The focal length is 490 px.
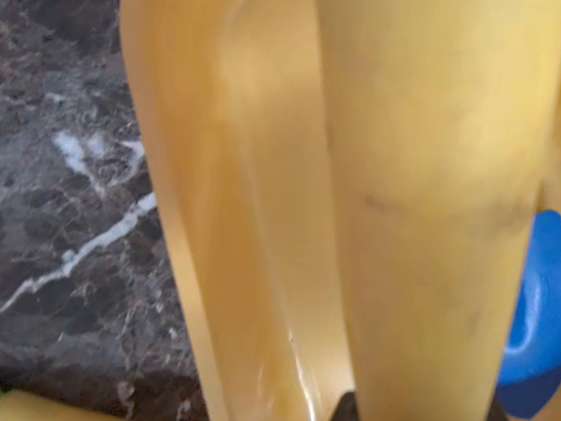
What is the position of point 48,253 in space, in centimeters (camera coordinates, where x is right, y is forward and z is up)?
(-8.5, 23.0, -1.3)

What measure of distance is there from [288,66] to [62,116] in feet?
0.29

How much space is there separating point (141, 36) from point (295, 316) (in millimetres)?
123

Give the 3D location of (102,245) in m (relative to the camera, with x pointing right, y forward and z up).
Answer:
(-0.066, 0.228, -0.011)

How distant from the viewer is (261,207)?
0.702 ft

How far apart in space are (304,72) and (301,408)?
13.4 cm

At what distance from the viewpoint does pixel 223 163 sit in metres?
0.20

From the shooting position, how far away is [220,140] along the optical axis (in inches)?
7.96

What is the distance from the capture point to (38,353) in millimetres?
238

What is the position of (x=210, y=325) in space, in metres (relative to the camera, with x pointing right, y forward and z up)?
(-0.018, 0.166, -0.031)

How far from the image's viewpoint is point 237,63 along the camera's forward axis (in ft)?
0.66

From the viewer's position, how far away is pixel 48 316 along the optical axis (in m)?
0.23

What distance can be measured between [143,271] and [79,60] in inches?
3.21

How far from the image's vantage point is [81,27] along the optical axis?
21.1 centimetres

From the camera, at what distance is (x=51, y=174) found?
223mm

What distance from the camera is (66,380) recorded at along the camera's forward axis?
240mm
